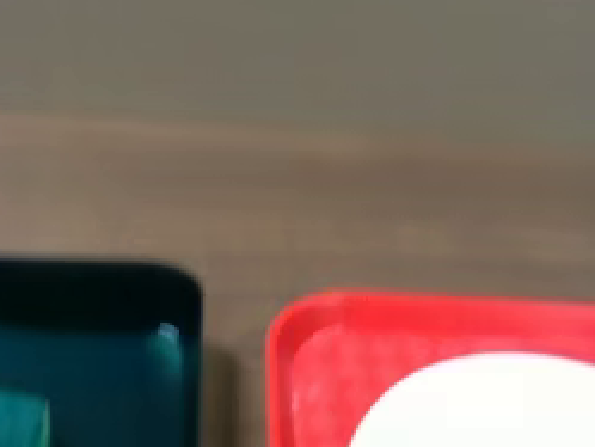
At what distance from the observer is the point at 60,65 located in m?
0.583

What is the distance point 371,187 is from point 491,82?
0.154m

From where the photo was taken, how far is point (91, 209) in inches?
19.14

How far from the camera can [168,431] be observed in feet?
1.087

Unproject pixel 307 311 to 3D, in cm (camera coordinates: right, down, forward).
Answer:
(0.5, 4.4, 39.2)

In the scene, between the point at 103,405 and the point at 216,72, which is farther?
the point at 216,72

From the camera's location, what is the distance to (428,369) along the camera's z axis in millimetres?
348

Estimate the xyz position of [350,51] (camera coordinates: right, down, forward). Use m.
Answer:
(0.041, -0.134, 0.599)

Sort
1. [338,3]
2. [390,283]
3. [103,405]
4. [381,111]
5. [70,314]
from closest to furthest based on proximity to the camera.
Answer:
[103,405], [70,314], [390,283], [338,3], [381,111]

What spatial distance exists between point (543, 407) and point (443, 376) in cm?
4.9

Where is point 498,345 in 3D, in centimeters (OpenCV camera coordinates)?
(10.4, 6.3, 40.6)

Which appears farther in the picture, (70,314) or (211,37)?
(211,37)

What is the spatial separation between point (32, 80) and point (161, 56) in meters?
0.100

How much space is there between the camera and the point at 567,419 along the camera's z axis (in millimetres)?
354

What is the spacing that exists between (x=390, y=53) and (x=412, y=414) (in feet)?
1.126

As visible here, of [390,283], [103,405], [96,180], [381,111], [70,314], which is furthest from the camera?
[381,111]

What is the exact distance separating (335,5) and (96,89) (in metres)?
0.194

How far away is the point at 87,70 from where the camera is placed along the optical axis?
587 millimetres

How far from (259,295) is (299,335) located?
0.049 meters

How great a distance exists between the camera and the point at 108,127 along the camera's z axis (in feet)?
1.933

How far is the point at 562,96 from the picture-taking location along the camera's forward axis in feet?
2.089

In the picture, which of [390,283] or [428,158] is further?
[428,158]

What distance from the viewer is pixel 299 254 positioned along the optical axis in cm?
46.8
